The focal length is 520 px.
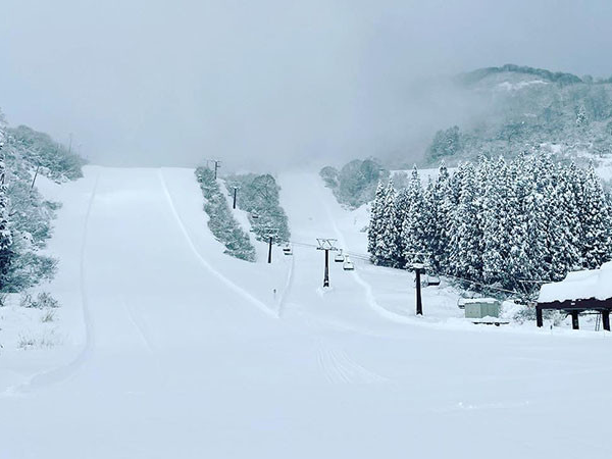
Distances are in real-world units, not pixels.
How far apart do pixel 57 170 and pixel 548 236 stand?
6605cm

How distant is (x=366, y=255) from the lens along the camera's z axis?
77256 mm

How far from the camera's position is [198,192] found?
80838 mm

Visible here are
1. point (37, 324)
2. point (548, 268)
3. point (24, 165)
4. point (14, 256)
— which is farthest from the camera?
point (24, 165)

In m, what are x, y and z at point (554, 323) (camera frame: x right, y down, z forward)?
(18.28, 6.94, 37.23)

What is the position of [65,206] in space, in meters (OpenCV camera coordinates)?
(-28.58, -2.74, 63.38)

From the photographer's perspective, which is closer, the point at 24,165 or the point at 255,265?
the point at 255,265

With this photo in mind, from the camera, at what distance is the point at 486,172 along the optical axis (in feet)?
164

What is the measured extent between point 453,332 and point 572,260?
26.7 meters

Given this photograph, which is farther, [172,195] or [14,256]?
[172,195]

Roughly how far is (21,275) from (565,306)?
3648 cm

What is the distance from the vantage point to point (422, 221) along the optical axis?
58018 millimetres

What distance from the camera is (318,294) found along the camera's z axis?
44.8 m

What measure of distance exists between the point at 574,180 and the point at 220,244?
3925cm

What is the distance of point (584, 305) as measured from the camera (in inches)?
1125

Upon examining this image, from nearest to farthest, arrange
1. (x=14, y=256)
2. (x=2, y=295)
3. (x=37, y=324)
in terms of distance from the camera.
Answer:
(x=37, y=324)
(x=2, y=295)
(x=14, y=256)

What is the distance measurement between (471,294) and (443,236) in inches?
398

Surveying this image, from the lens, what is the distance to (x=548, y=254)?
4602 centimetres

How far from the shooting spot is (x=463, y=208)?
5070 centimetres

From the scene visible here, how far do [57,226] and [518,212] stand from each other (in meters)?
46.0

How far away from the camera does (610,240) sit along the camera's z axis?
4909cm

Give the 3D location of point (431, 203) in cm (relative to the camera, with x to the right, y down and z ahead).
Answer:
(1466, -302, 5954)

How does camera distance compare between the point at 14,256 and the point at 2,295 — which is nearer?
the point at 2,295
